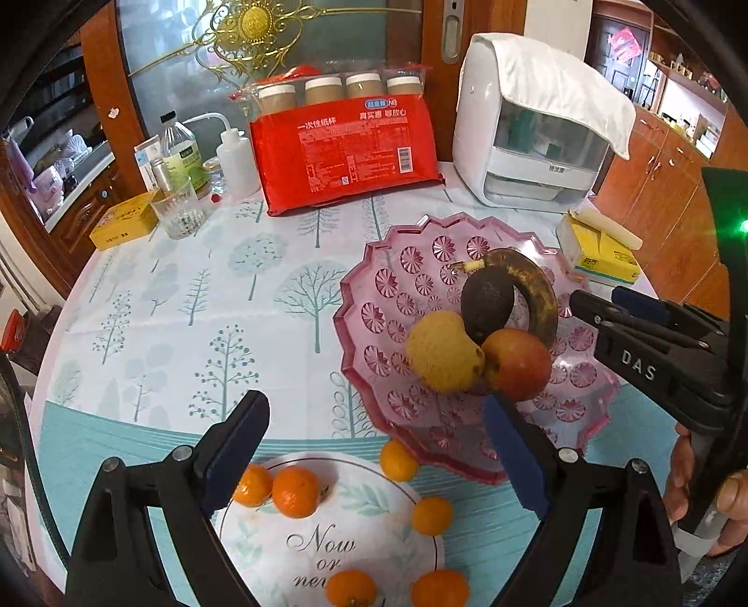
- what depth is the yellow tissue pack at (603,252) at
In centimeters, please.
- 31 centimeters
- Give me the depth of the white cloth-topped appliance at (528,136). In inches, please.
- 12 inches
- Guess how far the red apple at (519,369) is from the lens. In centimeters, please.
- 21 centimeters
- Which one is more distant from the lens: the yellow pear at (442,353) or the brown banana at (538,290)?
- The brown banana
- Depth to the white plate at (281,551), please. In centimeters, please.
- 18 centimeters
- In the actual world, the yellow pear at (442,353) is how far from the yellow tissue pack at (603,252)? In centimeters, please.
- 32 centimeters
